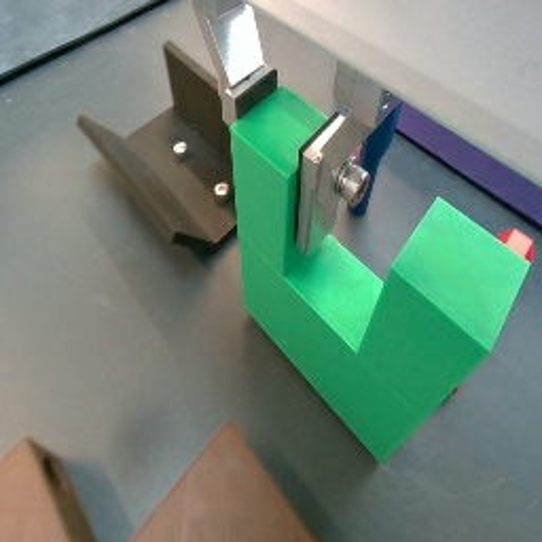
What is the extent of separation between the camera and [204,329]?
0.206 m

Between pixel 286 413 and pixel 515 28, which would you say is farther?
pixel 286 413

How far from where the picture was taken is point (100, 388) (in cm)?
18.9

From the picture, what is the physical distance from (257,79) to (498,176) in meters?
0.211

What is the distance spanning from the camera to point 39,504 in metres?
0.137

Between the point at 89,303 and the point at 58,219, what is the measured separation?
0.228ft

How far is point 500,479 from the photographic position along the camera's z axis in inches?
6.62

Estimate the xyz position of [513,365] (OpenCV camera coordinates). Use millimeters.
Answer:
(148, 42, 195)

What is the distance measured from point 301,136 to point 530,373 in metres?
0.179

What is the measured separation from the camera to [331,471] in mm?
170

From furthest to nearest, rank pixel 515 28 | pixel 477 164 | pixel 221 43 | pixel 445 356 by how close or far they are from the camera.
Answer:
pixel 477 164
pixel 221 43
pixel 445 356
pixel 515 28

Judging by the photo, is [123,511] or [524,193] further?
[524,193]

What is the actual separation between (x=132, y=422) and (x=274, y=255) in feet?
0.353

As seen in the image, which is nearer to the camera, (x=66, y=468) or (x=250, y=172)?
(x=250, y=172)

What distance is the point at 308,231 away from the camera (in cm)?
13.2

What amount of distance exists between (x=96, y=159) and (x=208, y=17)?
0.654ft

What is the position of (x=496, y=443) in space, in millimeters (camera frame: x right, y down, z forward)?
(124, 70, 176)

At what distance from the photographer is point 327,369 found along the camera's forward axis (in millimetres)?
165

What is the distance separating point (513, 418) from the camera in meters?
0.182

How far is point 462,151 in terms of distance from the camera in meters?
0.260

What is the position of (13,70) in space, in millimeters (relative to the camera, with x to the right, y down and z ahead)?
(-251, -150, 327)

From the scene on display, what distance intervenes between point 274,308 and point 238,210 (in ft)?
0.148

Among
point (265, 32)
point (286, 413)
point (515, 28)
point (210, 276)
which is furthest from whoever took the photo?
point (265, 32)
